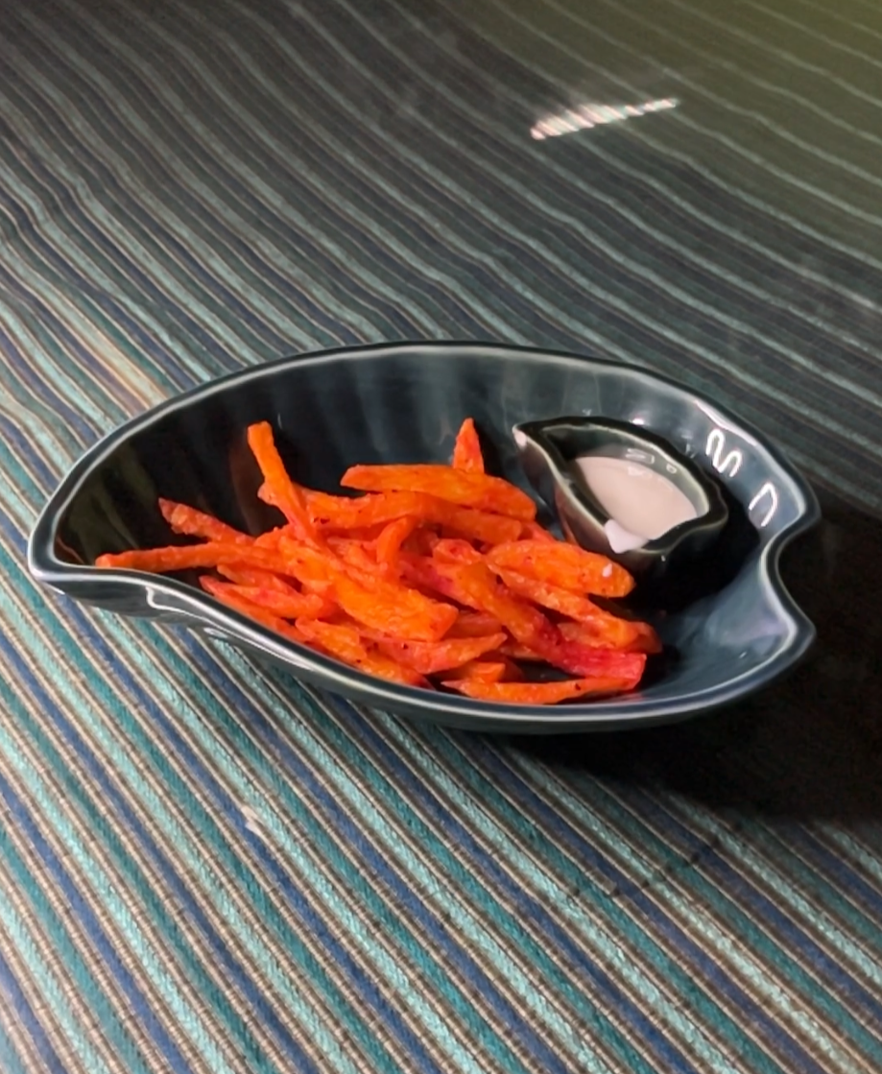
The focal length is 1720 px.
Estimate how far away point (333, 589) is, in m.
0.472
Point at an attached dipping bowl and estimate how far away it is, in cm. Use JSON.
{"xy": [622, 492], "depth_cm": 50.5}
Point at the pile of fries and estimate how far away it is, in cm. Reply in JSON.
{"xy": [419, 578], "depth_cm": 48.0}
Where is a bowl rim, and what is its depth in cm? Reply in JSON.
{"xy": [408, 694], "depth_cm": 42.9}
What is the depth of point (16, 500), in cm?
56.4
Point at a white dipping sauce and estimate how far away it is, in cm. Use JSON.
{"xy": [633, 501], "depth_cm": 50.2}
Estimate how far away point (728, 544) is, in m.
0.487
